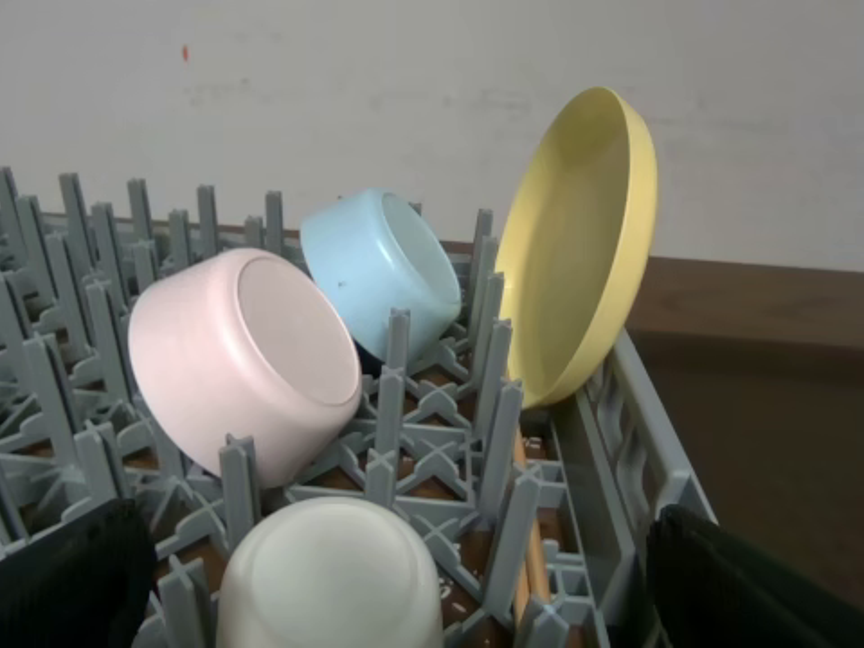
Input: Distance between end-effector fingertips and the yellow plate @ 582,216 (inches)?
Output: approximately 12in
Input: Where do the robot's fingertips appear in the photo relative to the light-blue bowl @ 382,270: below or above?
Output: below
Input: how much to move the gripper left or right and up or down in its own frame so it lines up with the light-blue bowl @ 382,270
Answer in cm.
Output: left 1cm, down 5cm
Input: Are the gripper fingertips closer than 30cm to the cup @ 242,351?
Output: yes
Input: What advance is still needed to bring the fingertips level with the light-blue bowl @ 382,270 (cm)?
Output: approximately 24cm
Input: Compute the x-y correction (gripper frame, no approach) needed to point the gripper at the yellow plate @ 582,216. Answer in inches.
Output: right 4in, down 1in
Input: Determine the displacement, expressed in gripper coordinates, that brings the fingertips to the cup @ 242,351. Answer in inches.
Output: left 3in, down 2in, forward 6in
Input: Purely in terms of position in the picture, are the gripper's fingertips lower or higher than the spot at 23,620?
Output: higher
